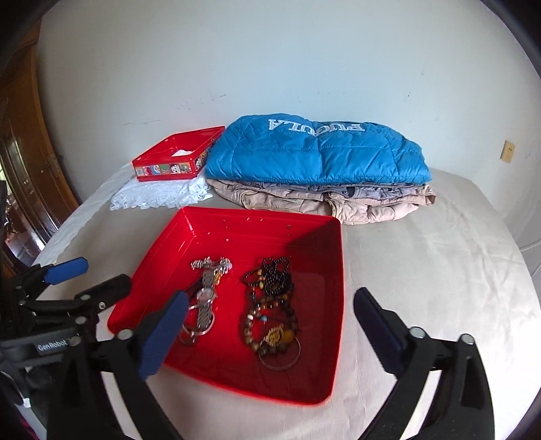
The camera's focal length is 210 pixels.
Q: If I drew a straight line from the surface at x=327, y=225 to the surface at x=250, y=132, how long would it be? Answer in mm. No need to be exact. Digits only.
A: 280
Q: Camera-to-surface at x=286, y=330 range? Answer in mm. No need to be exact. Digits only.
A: 224
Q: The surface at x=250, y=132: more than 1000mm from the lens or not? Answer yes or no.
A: no
